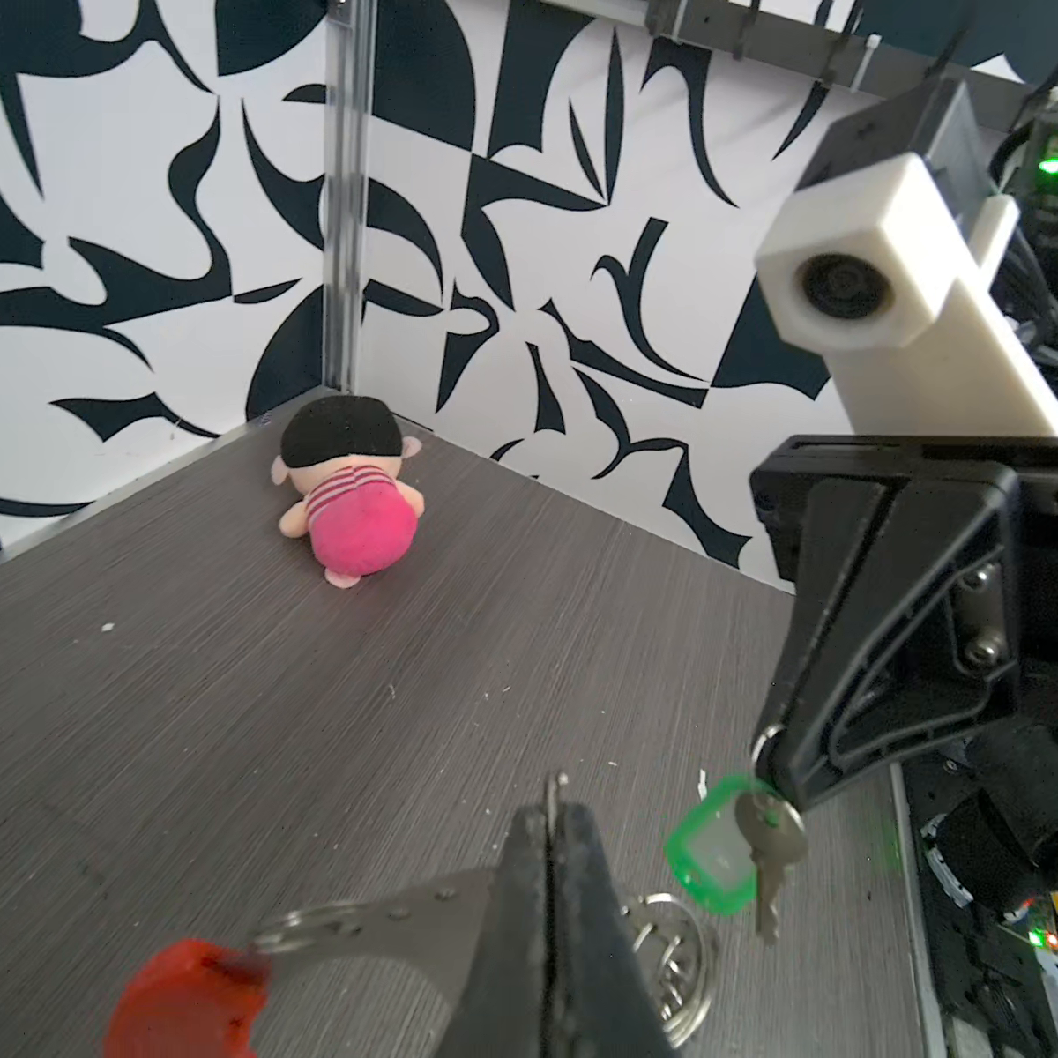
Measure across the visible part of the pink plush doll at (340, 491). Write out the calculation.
Real size ≈ 13.7 cm
Opposite edges: (293, 537), (401, 434)
Size in the image = √((401 − 293)² + (537 − 434)²) = 149 px
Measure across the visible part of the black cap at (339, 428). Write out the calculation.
Real size ≈ 10.7 cm
Opposite edges: (282, 435), (396, 422)
Size in the image = √((396 − 282)² + (435 − 422)²) = 115 px
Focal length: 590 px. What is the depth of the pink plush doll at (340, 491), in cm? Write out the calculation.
Depth = focal length × real size / size in the image = 590 × 13.7 / 149 = 54.2 cm
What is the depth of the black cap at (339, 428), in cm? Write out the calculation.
Depth = focal length × real size / size in the image = 590 × 10.7 / 115 = 54.9 cm
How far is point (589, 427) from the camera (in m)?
0.741
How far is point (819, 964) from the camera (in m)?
0.378
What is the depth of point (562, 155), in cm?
61.3
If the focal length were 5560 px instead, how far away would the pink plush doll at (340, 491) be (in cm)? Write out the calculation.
Depth = focal length × real size / size in the image = 5560 × 13.7 / 149 = 511.2 cm
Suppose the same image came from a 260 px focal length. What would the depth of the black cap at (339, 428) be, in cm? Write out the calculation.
Depth = focal length × real size / size in the image = 260 × 10.7 / 115 = 24.2 cm
